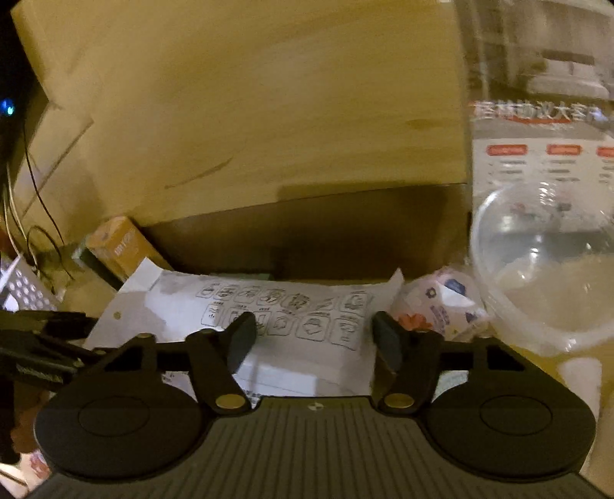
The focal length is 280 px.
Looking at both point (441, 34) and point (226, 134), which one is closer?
point (441, 34)

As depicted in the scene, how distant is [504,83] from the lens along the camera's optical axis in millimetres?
119

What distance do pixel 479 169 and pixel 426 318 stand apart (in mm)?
108

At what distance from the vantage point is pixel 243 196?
19.7cm

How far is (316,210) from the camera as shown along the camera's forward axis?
189 mm

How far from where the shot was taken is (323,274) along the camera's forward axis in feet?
0.794

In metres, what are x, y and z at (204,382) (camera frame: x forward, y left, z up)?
(0.062, 0.027, -0.033)

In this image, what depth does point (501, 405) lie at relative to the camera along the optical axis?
0.047 metres

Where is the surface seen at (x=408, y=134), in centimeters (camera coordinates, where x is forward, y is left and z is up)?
(13.1, -4.8, 5.8)

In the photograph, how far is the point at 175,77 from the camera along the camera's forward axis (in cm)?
13.3

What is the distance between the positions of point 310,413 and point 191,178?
0.621 feet

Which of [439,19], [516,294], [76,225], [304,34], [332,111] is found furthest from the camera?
[76,225]

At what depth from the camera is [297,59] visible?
11.5cm

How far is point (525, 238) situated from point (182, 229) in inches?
11.23

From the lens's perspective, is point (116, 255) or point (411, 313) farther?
point (116, 255)

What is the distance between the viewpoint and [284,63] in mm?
118

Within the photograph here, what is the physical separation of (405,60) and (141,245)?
28.5cm

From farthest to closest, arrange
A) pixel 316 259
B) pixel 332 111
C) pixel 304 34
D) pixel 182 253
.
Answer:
pixel 182 253, pixel 316 259, pixel 332 111, pixel 304 34

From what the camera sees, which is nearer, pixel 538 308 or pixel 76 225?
pixel 538 308

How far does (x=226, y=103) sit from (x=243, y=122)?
0.015 meters

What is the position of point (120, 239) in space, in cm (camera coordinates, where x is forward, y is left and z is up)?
(24.2, 19.3, 1.0)

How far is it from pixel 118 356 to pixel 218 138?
5.47 inches

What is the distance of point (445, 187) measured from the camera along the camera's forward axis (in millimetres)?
148
